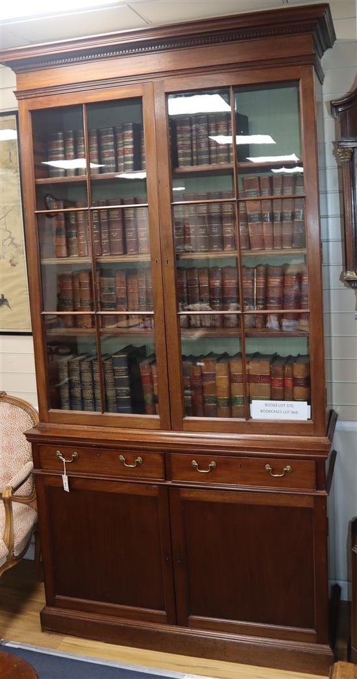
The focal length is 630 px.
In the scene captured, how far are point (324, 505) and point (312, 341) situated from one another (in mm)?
652

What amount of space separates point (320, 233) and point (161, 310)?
2.35ft

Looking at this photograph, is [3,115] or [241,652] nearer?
[241,652]

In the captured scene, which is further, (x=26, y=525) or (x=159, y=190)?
(x=26, y=525)

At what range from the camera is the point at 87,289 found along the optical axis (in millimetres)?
2791

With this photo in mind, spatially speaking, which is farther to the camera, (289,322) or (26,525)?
(26,525)

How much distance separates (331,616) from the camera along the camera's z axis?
2740mm

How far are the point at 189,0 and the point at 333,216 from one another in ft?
3.62

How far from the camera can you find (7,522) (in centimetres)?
285

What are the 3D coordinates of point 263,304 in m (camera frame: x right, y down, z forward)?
(0.34, -0.14, 2.56)

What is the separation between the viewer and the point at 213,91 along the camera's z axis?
2.49 metres

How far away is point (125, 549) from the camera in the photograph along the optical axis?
9.23 feet

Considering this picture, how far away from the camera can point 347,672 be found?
1665mm

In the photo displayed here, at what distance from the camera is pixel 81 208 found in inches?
108

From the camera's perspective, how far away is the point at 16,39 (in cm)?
306

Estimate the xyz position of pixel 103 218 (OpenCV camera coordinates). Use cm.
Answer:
(-32, -52, 273)

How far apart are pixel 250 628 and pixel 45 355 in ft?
4.87

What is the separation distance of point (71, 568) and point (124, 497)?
47 cm

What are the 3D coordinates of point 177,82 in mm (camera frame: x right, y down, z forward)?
(-4, -1019, 2506)

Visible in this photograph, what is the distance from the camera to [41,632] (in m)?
2.96

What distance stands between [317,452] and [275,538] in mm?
422
